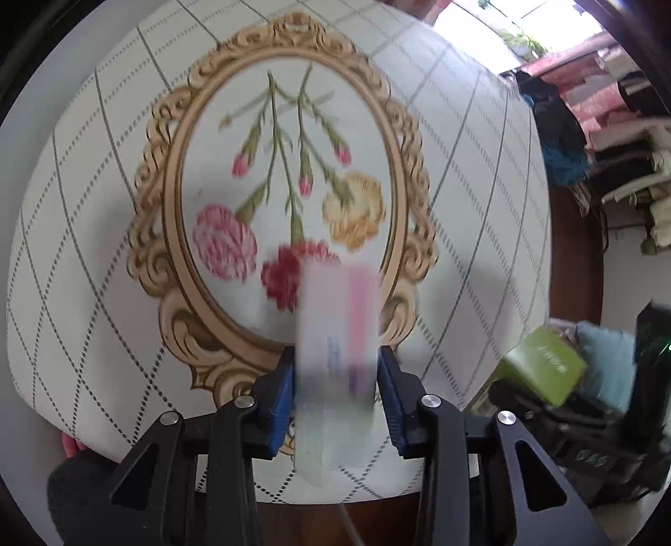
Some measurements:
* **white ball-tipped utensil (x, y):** Not in frame.
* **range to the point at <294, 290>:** 14.1 cm.
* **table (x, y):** <461, 176>
